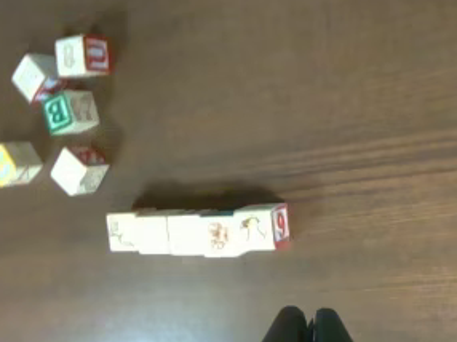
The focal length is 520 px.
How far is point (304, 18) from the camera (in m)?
0.38
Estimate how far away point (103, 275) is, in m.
0.47
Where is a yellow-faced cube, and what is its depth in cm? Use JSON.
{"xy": [13, 163], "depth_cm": 46.3}
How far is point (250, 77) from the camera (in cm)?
40.3
